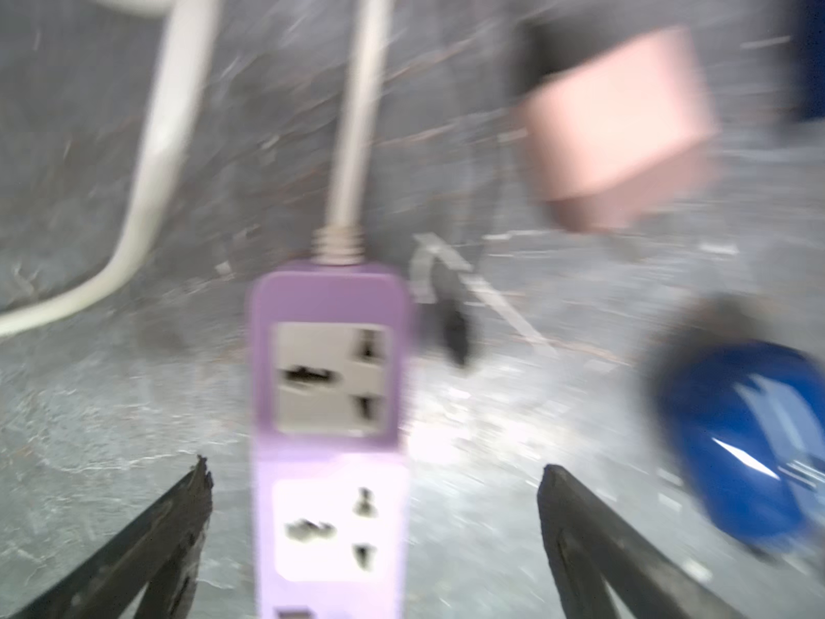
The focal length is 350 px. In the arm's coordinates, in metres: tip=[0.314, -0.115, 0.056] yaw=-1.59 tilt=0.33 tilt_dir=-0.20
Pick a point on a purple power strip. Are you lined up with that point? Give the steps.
Purple power strip: pixel (328, 375)
Spot straight below the gripper: (371, 448)
Offset right in the picture ≈ -0.013 m
Offset up in the picture ≈ 0.025 m
Picture right, in the arm's axes = (cos(yaw), sin(yaw)) = (cos(-1.59), sin(-1.59)) = (-0.019, -1.000)
Picture up, in the arm's axes = (-sin(yaw), cos(yaw)) = (1.000, -0.019)
Move = offset right · picture right + offset up · picture up = -0.013 · (-0.019, -1.000) + 0.025 · (1.000, -0.019) = (0.025, 0.013) m
Target = tip + move = (0.314, -0.115) + (0.025, 0.013) = (0.339, -0.102) m
Distance to move = √(0.025² + 0.013²) = 0.028 m
Lined up (within 0.02 m)? 0.028 ≥ 0.02, so no
